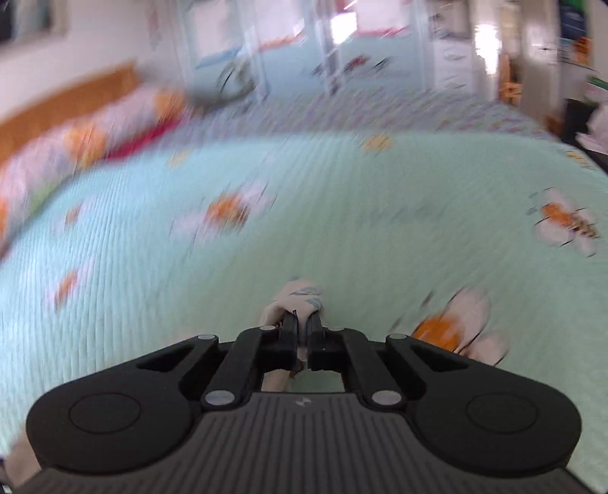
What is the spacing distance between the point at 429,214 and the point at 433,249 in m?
0.078

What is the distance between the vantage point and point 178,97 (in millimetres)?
1344

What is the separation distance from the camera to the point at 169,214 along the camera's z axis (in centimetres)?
51.0

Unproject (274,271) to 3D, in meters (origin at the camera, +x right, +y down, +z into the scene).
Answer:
(-0.037, 0.028, 0.337)

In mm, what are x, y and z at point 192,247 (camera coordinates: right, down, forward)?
(-172, 0, 406)

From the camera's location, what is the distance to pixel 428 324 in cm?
24.3

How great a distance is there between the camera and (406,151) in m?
0.577

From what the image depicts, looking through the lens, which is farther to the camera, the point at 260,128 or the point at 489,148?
the point at 260,128

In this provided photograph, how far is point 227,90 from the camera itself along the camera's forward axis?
7.134ft

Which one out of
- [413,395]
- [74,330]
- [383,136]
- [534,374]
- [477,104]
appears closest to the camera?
[413,395]

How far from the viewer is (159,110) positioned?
1.217m

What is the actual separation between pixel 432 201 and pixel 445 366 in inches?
15.26

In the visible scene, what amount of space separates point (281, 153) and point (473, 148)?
1.536ft

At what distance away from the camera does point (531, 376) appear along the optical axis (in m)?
0.171

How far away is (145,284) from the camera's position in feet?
1.161

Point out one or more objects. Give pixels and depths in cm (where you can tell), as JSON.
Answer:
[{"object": "wooden headboard", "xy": [68, 103]}, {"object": "bedspread", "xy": [342, 228], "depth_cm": 38.6}, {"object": "cloth", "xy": [299, 298]}, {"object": "flowered rolled quilt", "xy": [95, 140], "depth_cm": 89.2}]

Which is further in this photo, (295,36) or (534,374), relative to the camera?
(295,36)

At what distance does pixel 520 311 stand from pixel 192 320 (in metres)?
0.354
